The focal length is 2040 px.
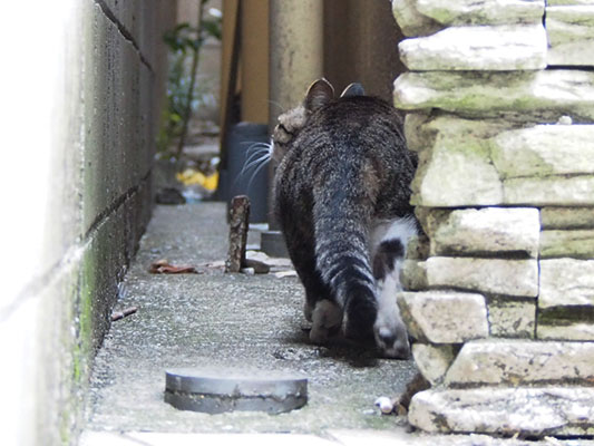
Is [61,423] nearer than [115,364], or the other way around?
[61,423]

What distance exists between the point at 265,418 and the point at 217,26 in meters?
21.9

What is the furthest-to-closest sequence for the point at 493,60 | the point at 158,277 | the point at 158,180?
the point at 158,180 → the point at 158,277 → the point at 493,60

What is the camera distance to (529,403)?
514cm

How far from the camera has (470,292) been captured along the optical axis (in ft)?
17.0

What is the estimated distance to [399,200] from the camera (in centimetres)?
702

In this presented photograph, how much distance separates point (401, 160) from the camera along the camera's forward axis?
7.22 metres

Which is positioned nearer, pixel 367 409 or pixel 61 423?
pixel 61 423

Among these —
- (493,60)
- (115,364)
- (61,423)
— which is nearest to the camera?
(61,423)

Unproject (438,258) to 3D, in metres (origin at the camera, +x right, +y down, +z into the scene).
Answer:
(0.36, 0.09, 5.20)

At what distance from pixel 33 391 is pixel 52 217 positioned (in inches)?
23.7

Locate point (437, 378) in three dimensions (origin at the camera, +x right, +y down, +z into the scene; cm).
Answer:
(36, 40, 521)

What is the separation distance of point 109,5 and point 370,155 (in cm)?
121

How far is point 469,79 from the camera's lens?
512cm

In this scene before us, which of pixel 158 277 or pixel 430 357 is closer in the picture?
pixel 430 357

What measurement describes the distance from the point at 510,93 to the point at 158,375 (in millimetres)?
1708

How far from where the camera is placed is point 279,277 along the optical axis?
35.1 feet

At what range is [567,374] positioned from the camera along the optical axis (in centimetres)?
516

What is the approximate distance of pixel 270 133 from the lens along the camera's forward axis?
498 inches

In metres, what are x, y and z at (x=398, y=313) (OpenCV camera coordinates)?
(0.34, 0.31, 6.88)

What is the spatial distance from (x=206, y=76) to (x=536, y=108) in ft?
92.9

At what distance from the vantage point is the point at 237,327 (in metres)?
7.94

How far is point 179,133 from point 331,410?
73.2ft
